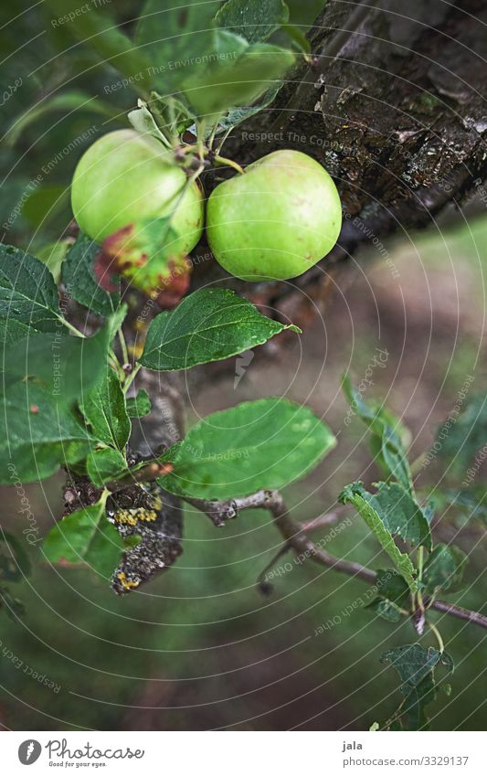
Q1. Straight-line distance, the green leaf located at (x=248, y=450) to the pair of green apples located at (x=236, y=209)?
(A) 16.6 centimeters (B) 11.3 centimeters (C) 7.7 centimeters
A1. B

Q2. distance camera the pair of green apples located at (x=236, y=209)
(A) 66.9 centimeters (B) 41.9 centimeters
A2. B

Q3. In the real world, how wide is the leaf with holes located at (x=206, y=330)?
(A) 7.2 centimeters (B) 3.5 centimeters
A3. B

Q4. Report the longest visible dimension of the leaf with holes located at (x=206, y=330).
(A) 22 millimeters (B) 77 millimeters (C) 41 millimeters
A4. B

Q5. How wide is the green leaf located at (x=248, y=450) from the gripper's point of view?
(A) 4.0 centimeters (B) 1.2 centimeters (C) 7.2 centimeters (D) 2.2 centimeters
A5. A

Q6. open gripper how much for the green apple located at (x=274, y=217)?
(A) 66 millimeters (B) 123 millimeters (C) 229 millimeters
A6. A

